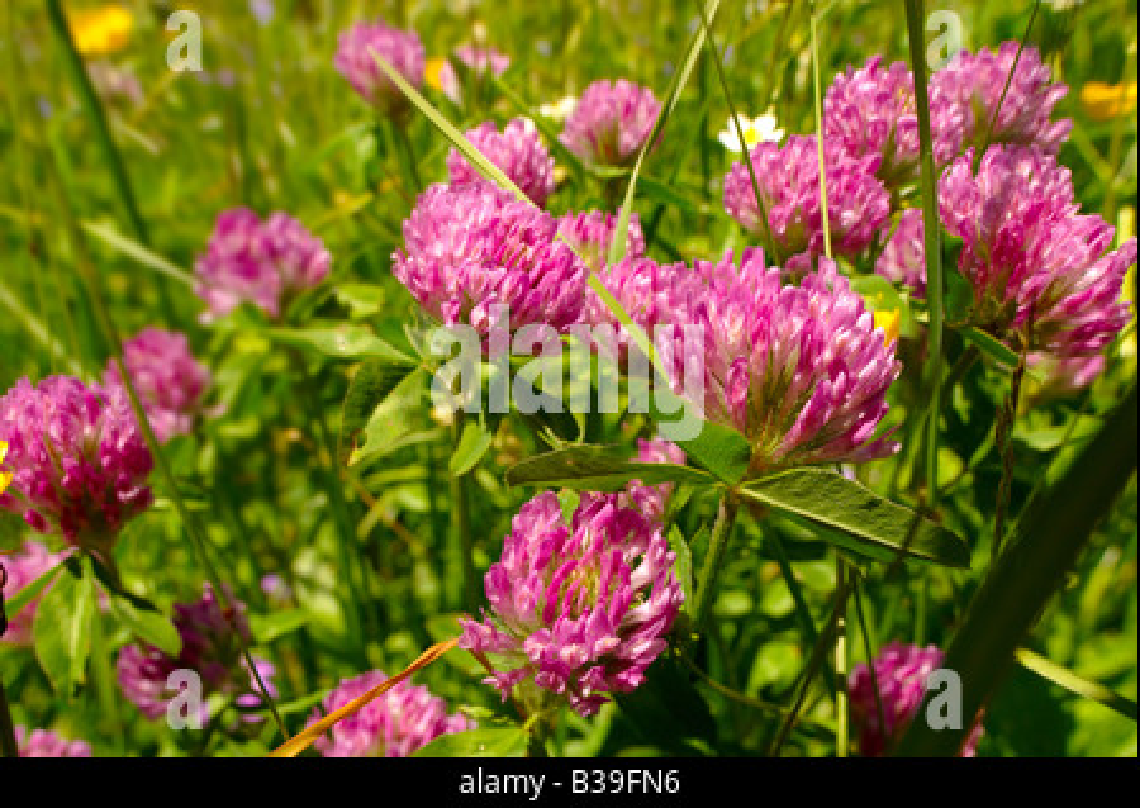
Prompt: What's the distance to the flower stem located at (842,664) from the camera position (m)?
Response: 0.238 m

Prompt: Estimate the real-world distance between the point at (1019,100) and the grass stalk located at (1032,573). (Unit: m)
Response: 0.110 m

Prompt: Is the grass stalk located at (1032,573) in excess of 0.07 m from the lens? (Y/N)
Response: Y

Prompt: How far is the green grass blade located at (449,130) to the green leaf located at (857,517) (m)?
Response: 0.075 m

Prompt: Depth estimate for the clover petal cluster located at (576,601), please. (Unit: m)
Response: 0.198 m

